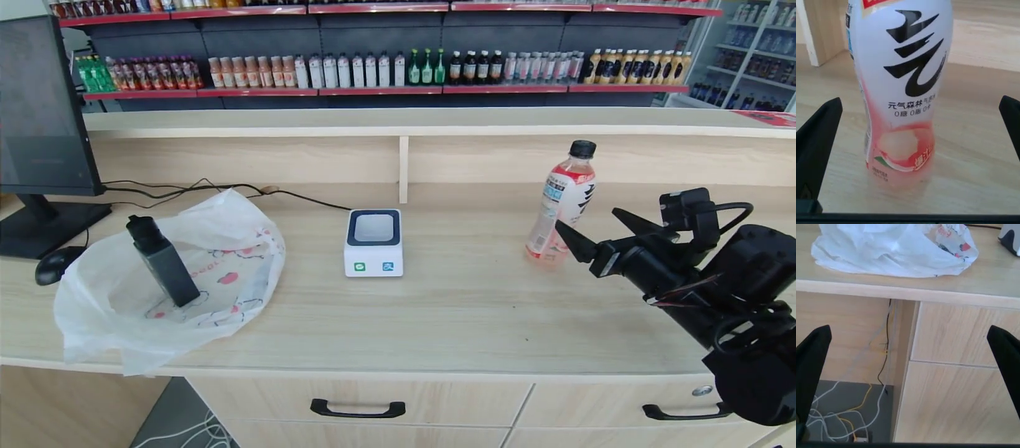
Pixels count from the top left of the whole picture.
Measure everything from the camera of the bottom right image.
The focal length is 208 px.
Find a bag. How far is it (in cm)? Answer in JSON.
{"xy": [890, 249], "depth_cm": 24.7}
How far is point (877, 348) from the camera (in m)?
1.071
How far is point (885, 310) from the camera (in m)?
0.914
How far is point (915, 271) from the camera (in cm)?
29.8
